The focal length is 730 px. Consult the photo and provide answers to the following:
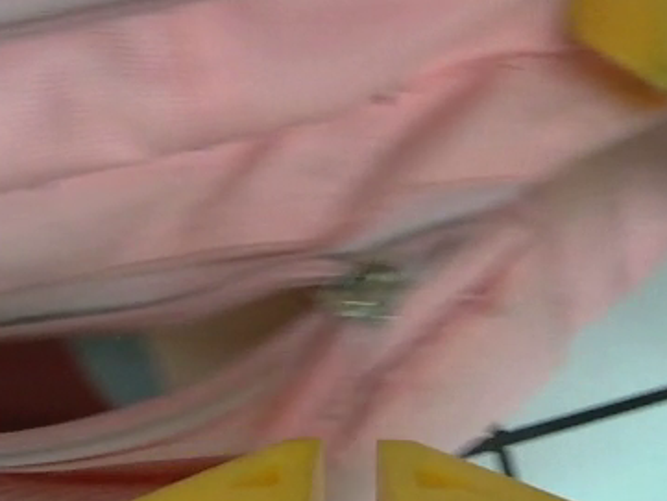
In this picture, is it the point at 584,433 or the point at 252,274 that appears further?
the point at 584,433

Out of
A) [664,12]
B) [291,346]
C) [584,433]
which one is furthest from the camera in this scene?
[584,433]

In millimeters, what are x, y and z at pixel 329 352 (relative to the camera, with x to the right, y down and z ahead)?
(-1, 17, 126)

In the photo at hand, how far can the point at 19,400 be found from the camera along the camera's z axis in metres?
0.16

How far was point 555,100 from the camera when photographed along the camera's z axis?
12.8cm

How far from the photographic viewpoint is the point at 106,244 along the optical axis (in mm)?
120

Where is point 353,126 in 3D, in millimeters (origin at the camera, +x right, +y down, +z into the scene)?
(3, -21, 122)

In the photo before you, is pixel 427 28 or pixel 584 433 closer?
pixel 427 28

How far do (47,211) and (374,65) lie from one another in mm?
58

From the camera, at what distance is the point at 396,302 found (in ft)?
0.41

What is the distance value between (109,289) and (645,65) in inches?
3.65

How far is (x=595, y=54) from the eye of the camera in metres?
0.13

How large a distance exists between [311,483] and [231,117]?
0.06m

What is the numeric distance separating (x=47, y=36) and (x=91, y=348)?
0.08 meters

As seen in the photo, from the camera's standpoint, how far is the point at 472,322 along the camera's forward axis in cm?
13.4

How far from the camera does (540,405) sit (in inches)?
7.81

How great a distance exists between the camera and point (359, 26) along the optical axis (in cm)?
11.6

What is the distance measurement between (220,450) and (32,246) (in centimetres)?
4.8

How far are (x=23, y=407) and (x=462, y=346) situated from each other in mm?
96

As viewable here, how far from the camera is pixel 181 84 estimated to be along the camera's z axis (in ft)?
0.37

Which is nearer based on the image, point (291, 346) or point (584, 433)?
point (291, 346)

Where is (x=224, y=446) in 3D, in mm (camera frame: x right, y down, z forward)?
(-19, 34, 131)

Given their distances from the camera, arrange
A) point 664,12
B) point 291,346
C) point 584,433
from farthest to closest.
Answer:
point 584,433 > point 291,346 > point 664,12
